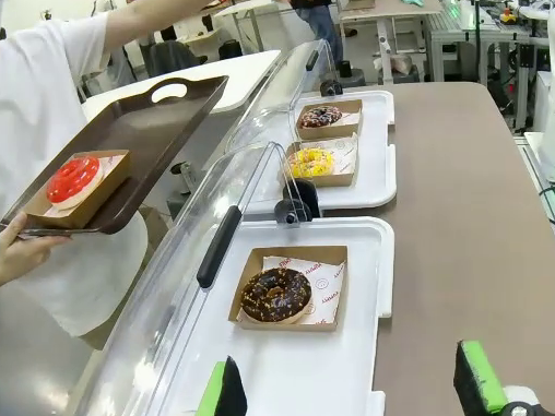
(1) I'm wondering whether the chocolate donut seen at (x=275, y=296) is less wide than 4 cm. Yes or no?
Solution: no
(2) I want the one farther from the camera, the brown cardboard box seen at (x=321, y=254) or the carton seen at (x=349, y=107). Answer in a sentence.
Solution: Between the carton seen at (x=349, y=107) and the brown cardboard box seen at (x=321, y=254), the one that lies farther from the camera is the carton.
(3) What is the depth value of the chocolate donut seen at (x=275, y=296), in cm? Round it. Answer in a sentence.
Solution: The chocolate donut seen at (x=275, y=296) lies at roughly 51 cm from the camera.
